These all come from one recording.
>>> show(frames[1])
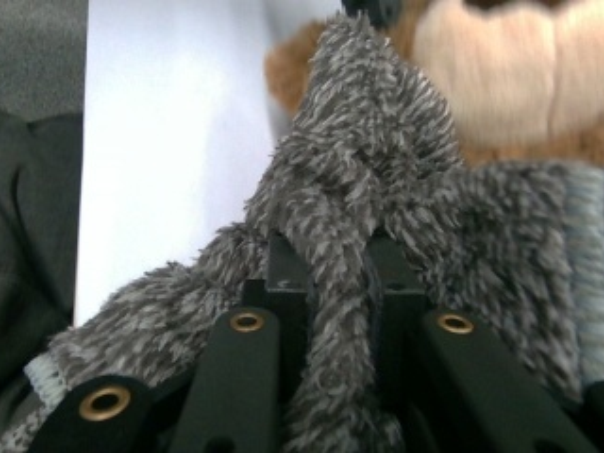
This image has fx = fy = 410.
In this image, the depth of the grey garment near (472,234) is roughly 9 cm.
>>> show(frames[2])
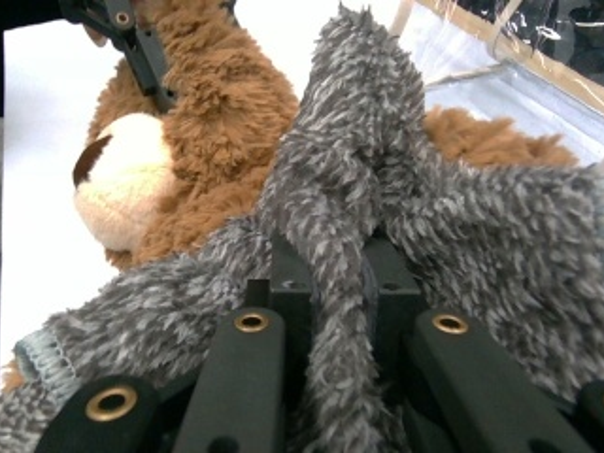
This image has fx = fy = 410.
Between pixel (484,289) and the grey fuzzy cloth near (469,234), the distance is 1 cm.
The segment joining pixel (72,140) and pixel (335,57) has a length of 30 cm.
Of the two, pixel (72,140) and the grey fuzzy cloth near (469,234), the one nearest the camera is the grey fuzzy cloth near (469,234).
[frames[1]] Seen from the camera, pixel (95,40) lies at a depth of 21 cm.
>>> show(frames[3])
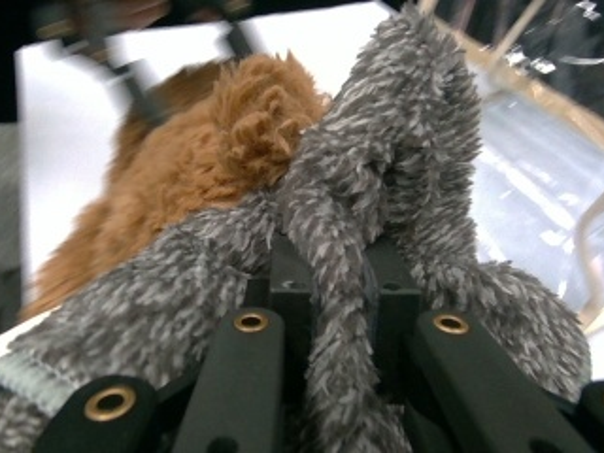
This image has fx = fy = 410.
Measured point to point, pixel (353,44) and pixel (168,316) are 52 cm apart.
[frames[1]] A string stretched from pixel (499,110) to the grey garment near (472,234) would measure 5 cm.
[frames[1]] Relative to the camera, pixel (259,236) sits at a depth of 10 cm.
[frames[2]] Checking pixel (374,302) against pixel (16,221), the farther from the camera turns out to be pixel (16,221).
